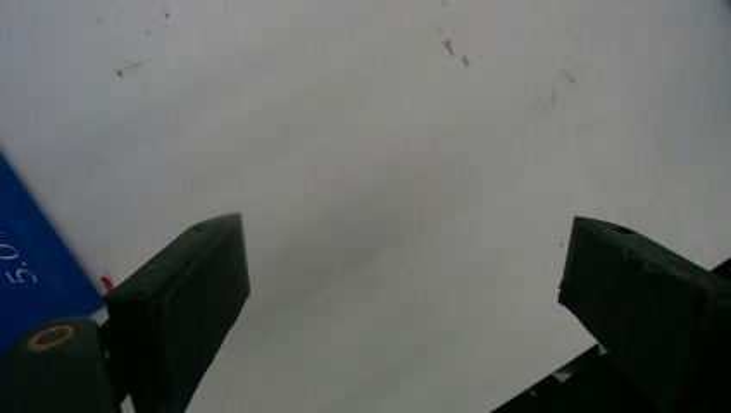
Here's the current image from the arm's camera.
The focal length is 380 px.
How far from the camera would you say the spot at (259, 160) is?
(a) 6.6 in
(b) 13.7 in
(a) 6.6 in
What is the distance between the camera and the spot at (387, 110)?
(a) 3.8 in
(b) 6.7 in
(c) 2.1 in
(b) 6.7 in
How far is the spot at (387, 110) to the spot at (162, 355)?
(a) 5.3 in
(b) 9.9 in
(c) 18.3 in
(d) 2.9 in
(a) 5.3 in
Camera-to-spot at (187, 36) range?
(a) 2.1 in
(b) 3.6 in
(c) 6.3 in
(c) 6.3 in
What's the depth of the spot at (593, 19) in this frame?
(a) 10.8 in
(b) 7.0 in
(c) 2.9 in
(d) 4.5 in
(b) 7.0 in
